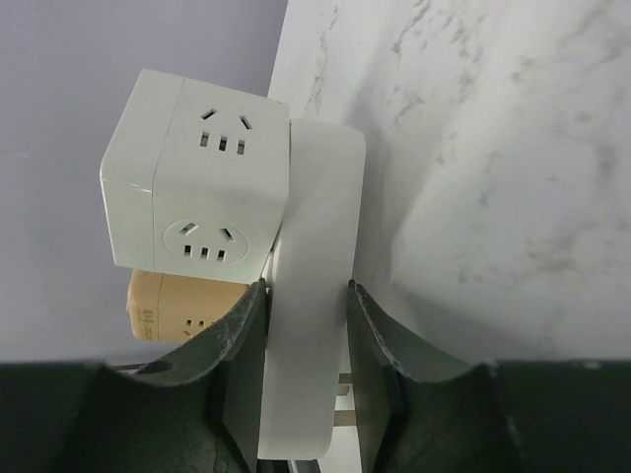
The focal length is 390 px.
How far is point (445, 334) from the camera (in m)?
0.124
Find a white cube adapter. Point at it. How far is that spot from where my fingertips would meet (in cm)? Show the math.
Where the fingertips would meet: at (308, 291), depth ~ 14.9 cm
White cube adapter: at (200, 181), depth ~ 12.8 cm
Ahead = object depth - fingertip depth = 12.8 - 14.9 = -2.1 cm
Right of the fingertips ~ -3.6 cm
Down from the fingertips ~ -3.9 cm
Straight-line distance = sqrt(ahead**2 + right**2 + down**2) = sqrt((-2.1)**2 + (-3.6)**2 + (-3.9)**2) = 5.7 cm
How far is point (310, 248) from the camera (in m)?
0.144
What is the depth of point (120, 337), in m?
0.528
